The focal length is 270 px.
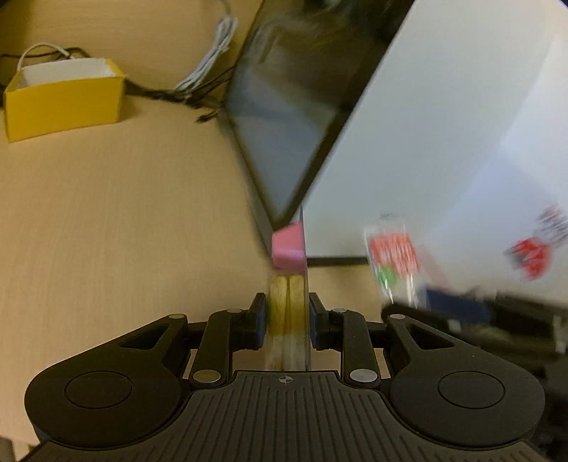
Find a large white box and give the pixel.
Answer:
(444,142)

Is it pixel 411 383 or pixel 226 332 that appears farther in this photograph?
pixel 226 332

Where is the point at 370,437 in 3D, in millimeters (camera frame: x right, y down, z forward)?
(17, 41, 40)

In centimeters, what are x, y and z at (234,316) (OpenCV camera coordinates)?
(-2.0, 3.1, 9.5)

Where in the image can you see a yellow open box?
[64, 100]

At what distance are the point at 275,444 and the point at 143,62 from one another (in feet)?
1.757

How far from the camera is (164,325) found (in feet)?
0.270

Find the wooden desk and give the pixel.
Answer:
[124, 227]

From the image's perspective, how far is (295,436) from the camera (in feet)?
0.136

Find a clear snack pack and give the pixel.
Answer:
[288,302]

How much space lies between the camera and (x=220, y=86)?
43.7 centimetres

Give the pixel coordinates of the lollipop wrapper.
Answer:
[392,259]

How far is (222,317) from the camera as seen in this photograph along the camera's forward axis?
0.304ft

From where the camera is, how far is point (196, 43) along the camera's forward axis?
366 mm

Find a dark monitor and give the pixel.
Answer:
(284, 107)

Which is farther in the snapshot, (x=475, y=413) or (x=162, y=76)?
(x=162, y=76)

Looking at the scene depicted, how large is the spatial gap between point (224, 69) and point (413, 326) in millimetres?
505

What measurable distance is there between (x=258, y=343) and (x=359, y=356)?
44 millimetres

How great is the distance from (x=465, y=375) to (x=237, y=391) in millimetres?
59

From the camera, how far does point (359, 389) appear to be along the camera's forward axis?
5.4cm

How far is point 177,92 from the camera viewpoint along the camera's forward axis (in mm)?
408

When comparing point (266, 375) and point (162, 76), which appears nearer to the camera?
point (266, 375)

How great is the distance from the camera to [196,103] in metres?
0.436
